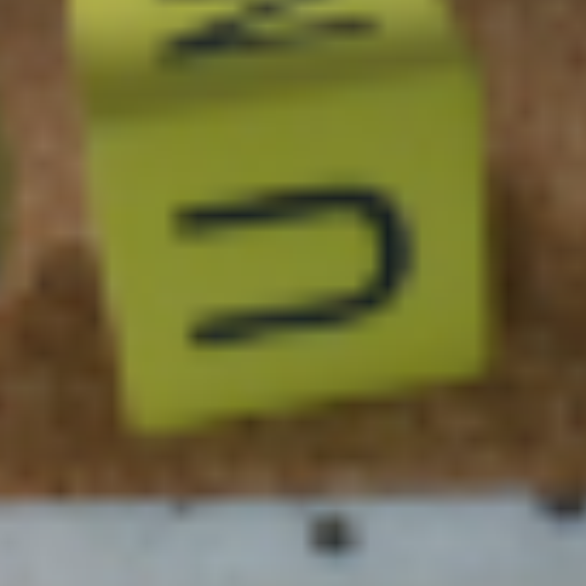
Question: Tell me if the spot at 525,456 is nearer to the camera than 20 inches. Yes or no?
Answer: Yes.

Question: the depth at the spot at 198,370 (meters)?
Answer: About 0.170 meters.

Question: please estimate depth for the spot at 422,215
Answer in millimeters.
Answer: About 163 millimeters.

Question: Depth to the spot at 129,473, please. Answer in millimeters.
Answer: About 169 millimeters.

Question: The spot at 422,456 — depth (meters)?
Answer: About 0.167 meters.

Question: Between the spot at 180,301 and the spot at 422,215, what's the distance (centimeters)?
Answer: About 2.3 centimeters.

